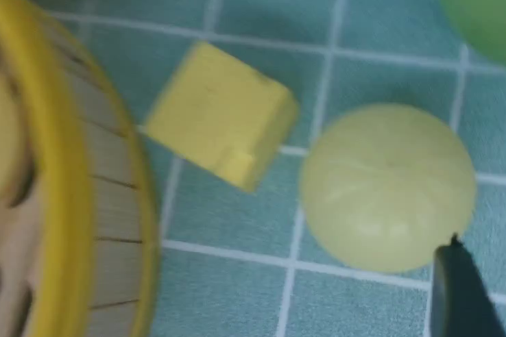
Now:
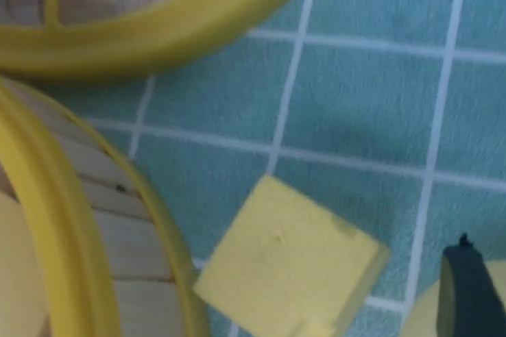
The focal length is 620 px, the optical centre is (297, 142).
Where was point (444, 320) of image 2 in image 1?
on the gripper
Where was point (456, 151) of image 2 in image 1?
[352, 32]
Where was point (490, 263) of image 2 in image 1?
[375, 114]
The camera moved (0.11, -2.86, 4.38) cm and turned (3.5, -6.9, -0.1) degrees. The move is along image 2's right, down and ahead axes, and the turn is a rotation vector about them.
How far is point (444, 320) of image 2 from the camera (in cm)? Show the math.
Same point in image 1: it moves with the camera, so can't triangulate
Depth by eye ≈ 9.5 cm
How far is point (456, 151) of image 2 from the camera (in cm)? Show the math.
Same point in image 1: (352, 32)
Lens distortion: small
With the camera's turn undone = (352, 32) rotated by (-3.5, 6.9, 0.1) degrees = (428, 69)
Shift in y = 69 - 151 = -82 px
Pixels from centre = 69 - 142 = -73 px
Depth = (focal length × move down - pixels from centre × move ahead) / shift = (620 × (-2.86) - (-73) × 4.38) / (-82) = (-1773.2 - (-319.74)) / (-82) = -1453.46 / (-82) = 17.7 cm
